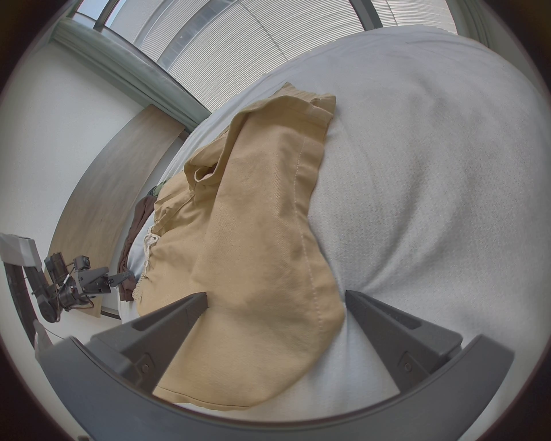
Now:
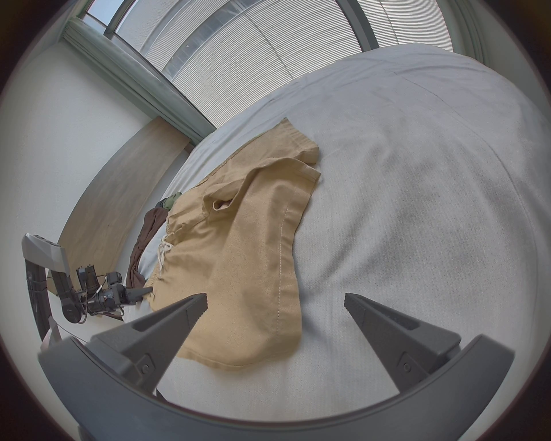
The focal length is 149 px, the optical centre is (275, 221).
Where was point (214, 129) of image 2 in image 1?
[210, 114]
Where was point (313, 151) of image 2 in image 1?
[328, 99]
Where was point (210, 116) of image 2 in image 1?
[206, 102]
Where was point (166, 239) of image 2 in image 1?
[152, 230]
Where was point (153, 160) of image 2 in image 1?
[146, 149]
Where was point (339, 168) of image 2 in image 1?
[371, 118]
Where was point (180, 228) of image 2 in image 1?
[164, 214]
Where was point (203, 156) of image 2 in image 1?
[197, 140]
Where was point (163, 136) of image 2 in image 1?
[156, 125]
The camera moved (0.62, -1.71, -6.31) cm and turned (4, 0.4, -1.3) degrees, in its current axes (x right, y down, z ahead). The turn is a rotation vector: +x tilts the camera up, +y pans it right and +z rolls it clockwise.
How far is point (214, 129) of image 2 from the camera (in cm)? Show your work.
Same point in image 1: (210, 114)
Lens distortion: too large to triangulate
Depth by eye ≈ 110.8 cm
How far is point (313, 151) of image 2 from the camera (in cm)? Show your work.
Same point in image 1: (328, 99)
Lens distortion: too large to triangulate
Depth by eye ≈ 19.5 cm
